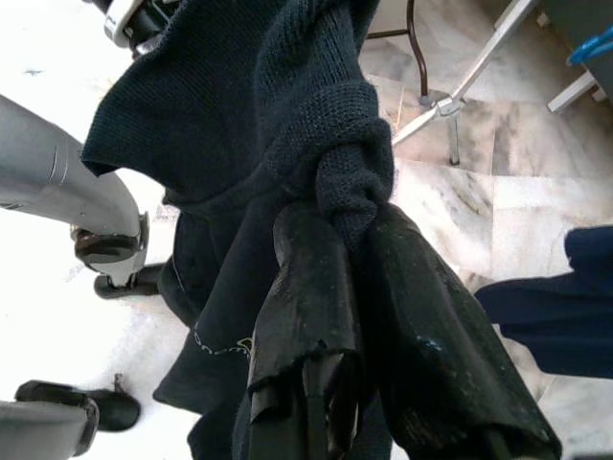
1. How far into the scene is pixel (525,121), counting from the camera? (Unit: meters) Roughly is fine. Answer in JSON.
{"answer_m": 1.29}
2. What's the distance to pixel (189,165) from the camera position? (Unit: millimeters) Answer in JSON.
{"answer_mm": 135}
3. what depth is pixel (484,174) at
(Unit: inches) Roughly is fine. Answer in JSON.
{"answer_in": 45}
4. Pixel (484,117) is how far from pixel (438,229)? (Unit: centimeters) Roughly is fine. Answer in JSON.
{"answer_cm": 47}
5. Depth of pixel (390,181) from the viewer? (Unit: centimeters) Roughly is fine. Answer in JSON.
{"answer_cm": 9}
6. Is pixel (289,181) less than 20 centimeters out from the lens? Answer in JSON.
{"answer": true}
